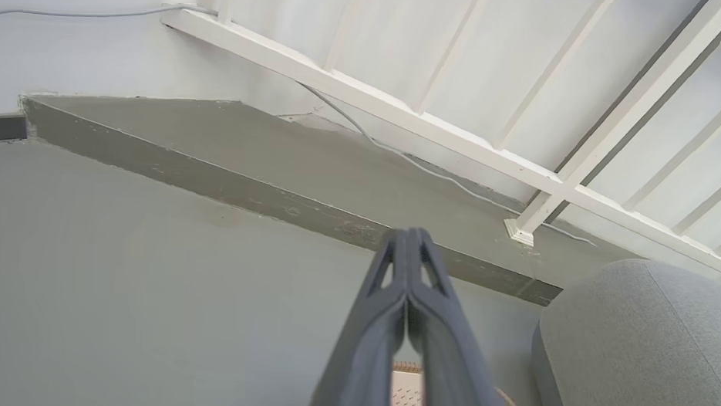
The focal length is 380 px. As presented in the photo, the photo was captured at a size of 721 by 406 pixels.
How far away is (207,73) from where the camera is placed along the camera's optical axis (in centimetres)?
79.1

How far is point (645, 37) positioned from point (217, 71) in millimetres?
1001

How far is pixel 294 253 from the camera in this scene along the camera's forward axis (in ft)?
2.307

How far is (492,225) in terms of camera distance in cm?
91.9

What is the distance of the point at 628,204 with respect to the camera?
2.863 ft

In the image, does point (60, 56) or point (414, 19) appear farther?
point (414, 19)

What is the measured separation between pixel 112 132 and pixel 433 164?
2.393ft

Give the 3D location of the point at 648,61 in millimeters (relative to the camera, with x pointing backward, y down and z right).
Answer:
(-900, -365, 736)

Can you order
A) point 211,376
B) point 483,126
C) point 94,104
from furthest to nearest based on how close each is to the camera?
point 483,126 > point 94,104 > point 211,376

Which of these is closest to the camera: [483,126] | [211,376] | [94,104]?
[211,376]

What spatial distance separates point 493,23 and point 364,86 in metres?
0.385

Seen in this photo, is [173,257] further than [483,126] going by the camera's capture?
No

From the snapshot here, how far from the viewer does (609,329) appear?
20.36 inches

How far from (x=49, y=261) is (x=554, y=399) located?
0.774 m

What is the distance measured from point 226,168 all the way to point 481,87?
2.181 ft

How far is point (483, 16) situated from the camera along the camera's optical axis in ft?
2.844

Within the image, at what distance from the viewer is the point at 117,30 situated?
632 mm

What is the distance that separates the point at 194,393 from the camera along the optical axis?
47.0 cm

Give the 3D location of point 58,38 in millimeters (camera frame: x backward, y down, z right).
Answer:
(-589, -247, -452)

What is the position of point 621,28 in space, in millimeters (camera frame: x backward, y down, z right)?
(-859, -423, 627)

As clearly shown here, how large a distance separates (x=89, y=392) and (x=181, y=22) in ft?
1.875

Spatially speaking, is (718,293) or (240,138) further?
(240,138)

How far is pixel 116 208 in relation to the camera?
629 millimetres
